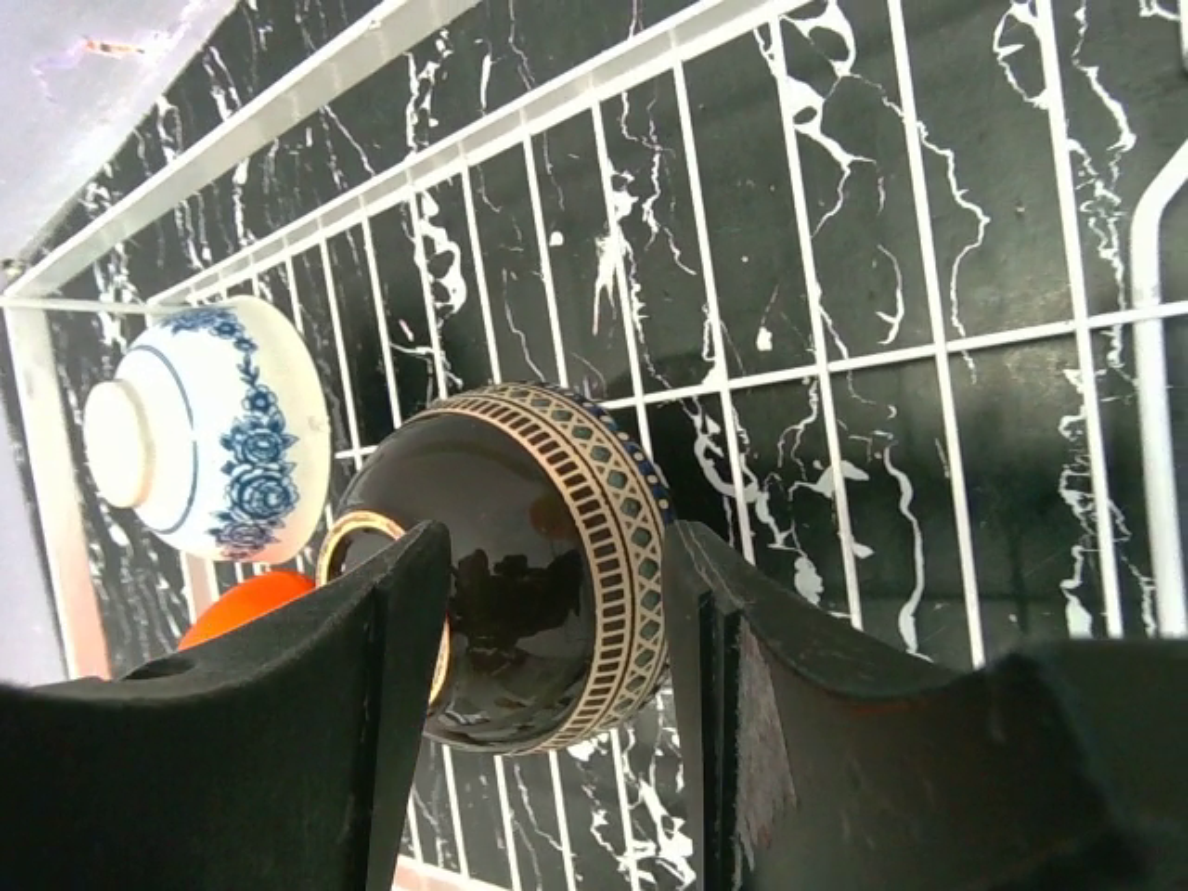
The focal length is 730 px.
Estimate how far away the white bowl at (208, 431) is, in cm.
29.2
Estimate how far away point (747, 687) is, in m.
0.088
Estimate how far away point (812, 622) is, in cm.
9.0
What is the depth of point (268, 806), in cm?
6.7
